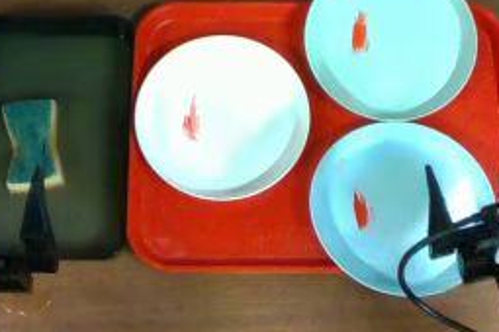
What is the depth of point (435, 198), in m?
0.76
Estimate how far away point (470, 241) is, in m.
0.72
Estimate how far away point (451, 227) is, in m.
0.73
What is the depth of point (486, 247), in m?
0.71
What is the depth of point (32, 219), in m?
0.71
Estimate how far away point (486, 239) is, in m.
0.72
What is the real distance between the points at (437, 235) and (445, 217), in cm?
1.8
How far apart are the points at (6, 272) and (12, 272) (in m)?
0.004
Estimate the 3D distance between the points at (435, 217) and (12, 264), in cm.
34.2
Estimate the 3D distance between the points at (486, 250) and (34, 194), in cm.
36.8
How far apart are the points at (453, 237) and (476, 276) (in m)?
0.06
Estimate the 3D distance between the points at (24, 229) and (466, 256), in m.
0.35
